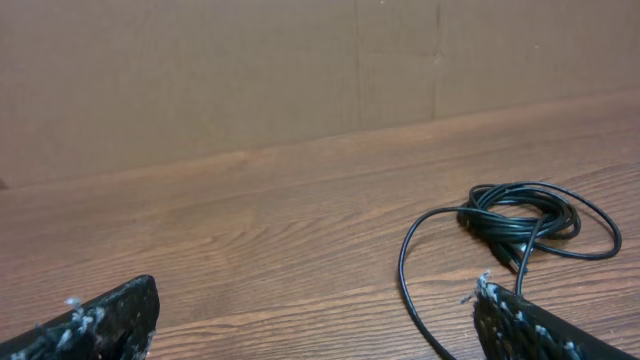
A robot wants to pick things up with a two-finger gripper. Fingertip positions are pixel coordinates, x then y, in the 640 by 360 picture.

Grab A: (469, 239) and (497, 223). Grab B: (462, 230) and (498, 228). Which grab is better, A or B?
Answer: A

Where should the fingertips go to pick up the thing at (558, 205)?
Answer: [[526, 215], [583, 245]]

